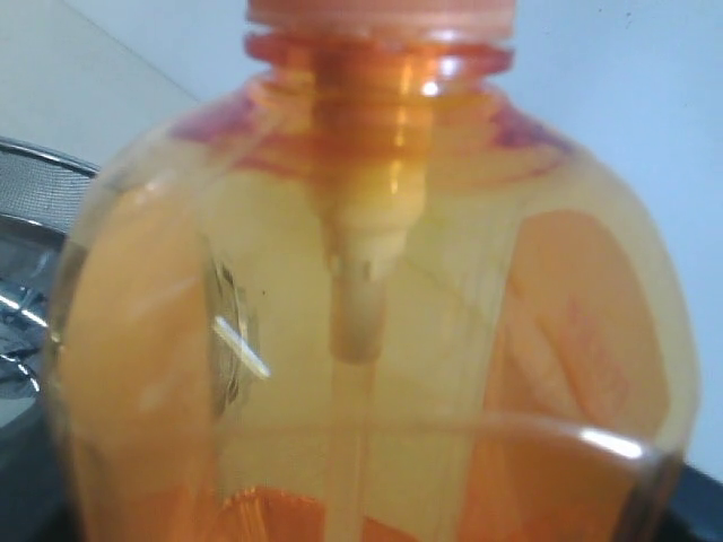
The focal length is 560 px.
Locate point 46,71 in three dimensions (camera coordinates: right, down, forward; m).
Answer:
(-0.306, -0.172, 0.549)

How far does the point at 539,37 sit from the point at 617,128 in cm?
9.5

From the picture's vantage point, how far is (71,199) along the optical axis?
0.882 feet

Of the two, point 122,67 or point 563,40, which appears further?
point 122,67

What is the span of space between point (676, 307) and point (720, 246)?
0.06 m

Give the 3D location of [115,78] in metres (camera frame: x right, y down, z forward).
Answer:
(-0.264, -0.184, 0.608)

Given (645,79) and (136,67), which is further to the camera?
(136,67)

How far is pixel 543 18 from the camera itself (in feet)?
1.46

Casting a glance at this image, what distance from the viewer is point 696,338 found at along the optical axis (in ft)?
1.46

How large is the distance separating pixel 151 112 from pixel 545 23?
0.39 m

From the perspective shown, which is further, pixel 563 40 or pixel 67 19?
pixel 67 19

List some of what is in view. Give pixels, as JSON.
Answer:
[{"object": "bottle", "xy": [373, 340]}]

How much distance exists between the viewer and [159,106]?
1.959ft

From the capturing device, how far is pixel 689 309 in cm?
44.2

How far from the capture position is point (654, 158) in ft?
1.41

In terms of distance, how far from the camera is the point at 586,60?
0.44m

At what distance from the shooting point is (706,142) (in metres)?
0.41

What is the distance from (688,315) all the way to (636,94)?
178 millimetres
